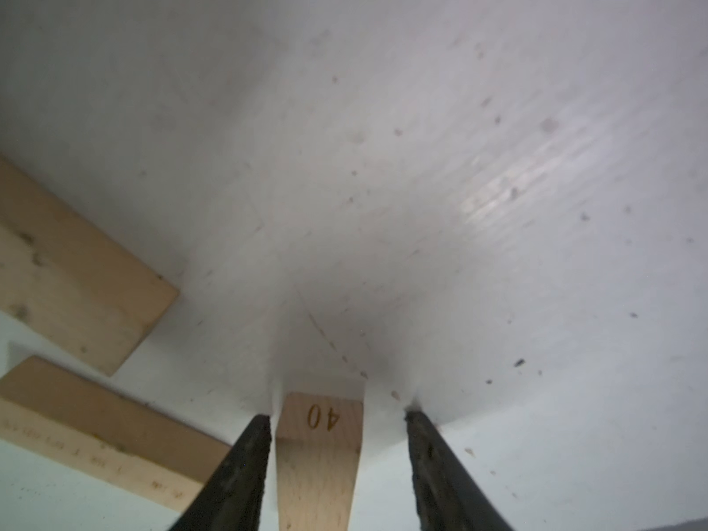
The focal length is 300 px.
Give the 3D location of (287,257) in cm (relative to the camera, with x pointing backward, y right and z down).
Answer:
(-7.0, -1.6, -0.2)

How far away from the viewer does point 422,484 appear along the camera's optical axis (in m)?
0.083

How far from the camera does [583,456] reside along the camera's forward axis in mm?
97

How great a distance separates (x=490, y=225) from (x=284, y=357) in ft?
0.207

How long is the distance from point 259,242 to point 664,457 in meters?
0.132

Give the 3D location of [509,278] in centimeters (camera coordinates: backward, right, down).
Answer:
(-6.9, 3.5, 0.3)

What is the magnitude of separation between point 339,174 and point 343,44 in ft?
0.067

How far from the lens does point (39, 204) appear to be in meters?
0.063

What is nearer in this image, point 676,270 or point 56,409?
point 676,270

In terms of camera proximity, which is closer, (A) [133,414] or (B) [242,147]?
(B) [242,147]

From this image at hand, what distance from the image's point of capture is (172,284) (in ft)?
0.251

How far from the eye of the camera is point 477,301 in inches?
2.86

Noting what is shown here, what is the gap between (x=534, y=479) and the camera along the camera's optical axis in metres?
0.104

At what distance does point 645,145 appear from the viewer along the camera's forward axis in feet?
0.178

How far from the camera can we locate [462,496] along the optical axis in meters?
0.064

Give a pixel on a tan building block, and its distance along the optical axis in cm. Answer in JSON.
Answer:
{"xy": [318, 459], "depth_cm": 8.5}

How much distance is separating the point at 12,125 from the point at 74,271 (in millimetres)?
32
